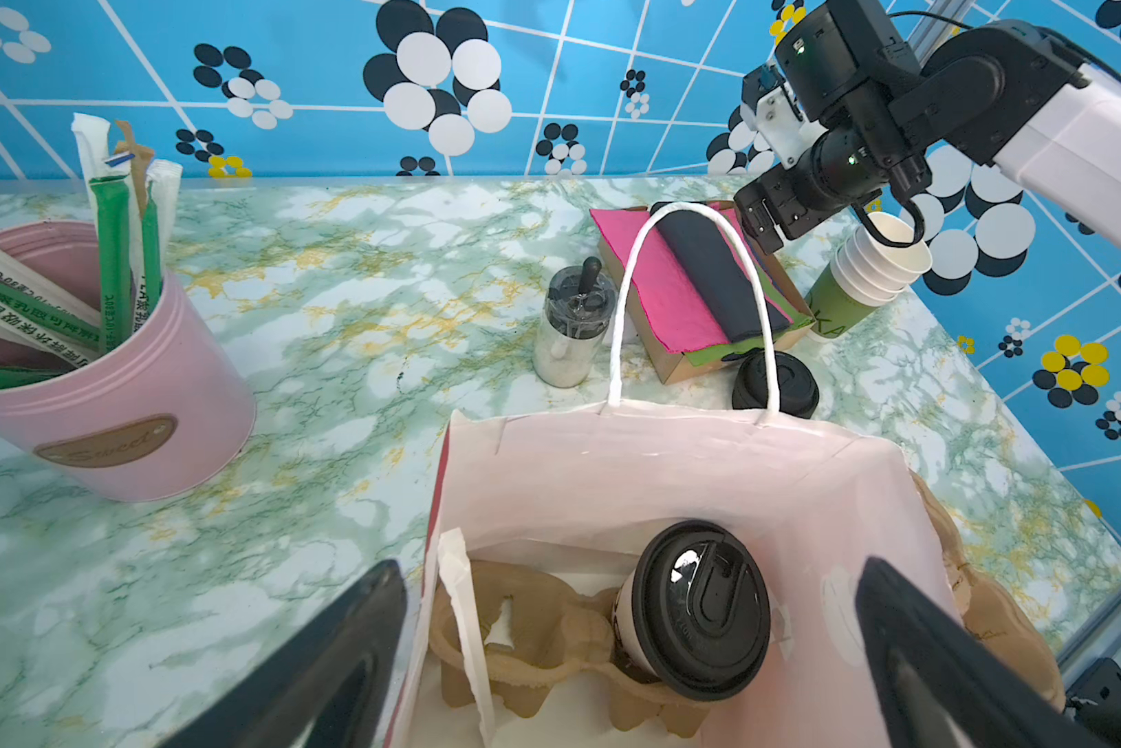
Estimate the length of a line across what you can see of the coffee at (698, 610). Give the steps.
True size: about 8.5 cm
Edge pixels: (630, 606), (770, 615)
Size in pixels = sqrt((770 - 630)^2 + (615 - 606)^2) = 140 px
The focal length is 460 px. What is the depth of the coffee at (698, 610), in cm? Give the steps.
Depth = focal length * true size / size in pixels = 460 * 8.5 / 140 = 27.9 cm
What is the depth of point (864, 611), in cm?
9.2
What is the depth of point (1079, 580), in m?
0.539
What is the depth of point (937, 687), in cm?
7.1
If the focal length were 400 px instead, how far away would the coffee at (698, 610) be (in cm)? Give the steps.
Depth = focal length * true size / size in pixels = 400 * 8.5 / 140 = 24.3 cm
